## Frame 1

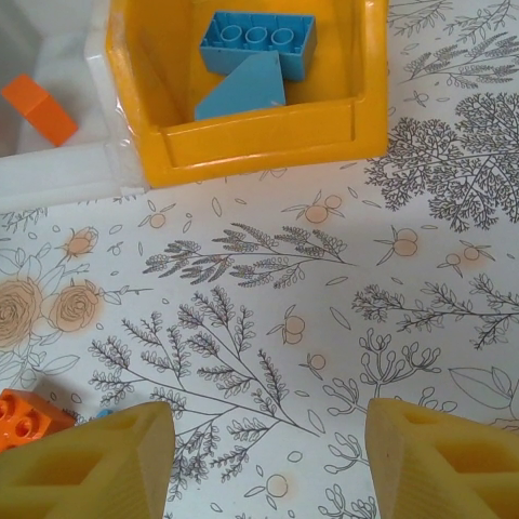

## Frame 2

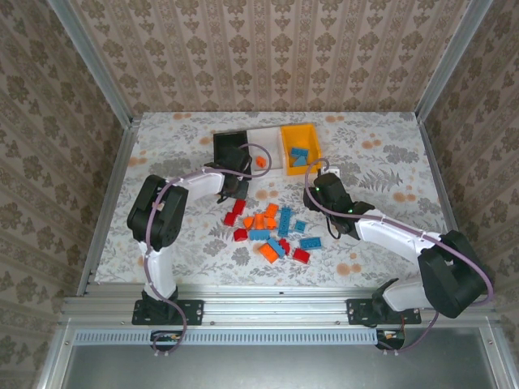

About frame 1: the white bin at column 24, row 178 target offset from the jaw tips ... left 12.3 cm; up 1.8 cm; forward 14.3 cm
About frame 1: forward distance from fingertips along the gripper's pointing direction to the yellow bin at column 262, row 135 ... 13.6 cm
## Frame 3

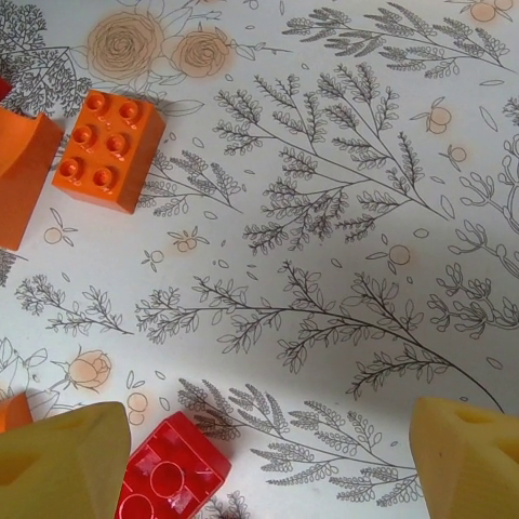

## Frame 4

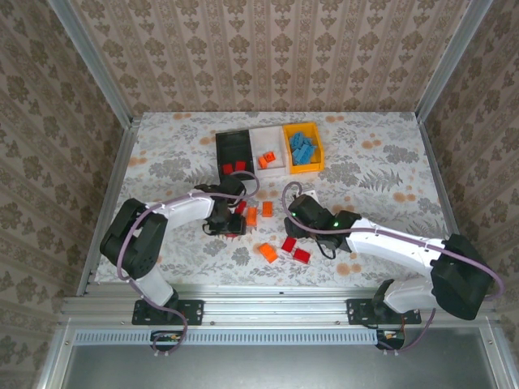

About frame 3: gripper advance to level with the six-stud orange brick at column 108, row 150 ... 11.5 cm
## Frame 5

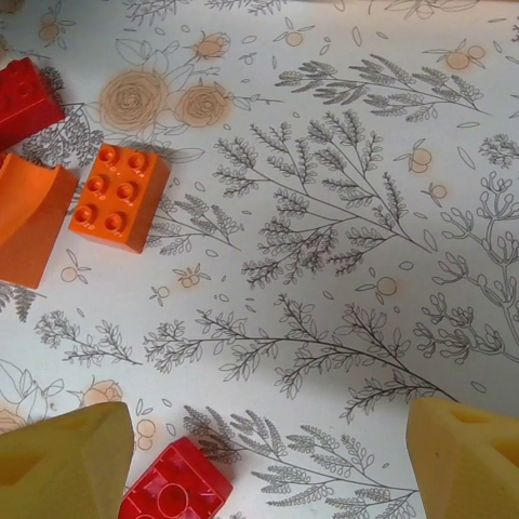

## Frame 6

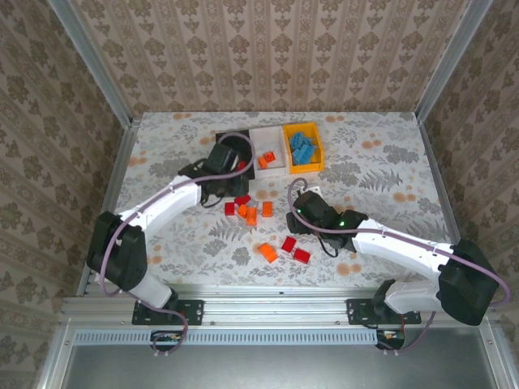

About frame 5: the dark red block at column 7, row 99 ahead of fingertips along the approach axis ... 17.0 cm
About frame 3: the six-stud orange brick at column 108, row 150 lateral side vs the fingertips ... left
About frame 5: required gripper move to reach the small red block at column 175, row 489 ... left 3.7 cm; down 8.4 cm; forward 4.5 cm
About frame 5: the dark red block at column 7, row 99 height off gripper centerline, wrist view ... up 5.4 cm
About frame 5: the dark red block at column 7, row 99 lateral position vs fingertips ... left 13.7 cm
